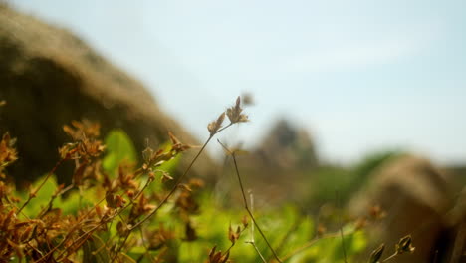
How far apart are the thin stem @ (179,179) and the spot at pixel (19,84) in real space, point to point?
about 17.5 in
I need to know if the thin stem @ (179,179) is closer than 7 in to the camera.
no
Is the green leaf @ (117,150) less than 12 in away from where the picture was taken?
no
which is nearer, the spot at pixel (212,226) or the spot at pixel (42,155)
the spot at pixel (212,226)
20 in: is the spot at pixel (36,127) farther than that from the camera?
yes
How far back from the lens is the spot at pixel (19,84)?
about 31.8 in
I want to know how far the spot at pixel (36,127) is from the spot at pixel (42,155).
about 1.5 in
